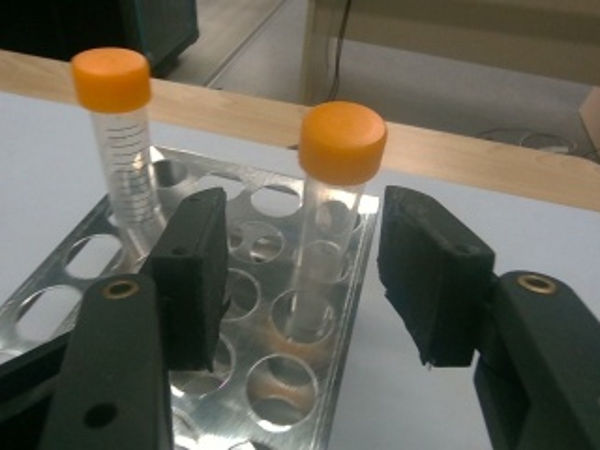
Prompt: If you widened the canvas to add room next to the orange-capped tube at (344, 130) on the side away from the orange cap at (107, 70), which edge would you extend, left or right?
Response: Right.

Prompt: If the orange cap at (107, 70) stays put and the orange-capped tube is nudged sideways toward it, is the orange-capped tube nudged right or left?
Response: Left.

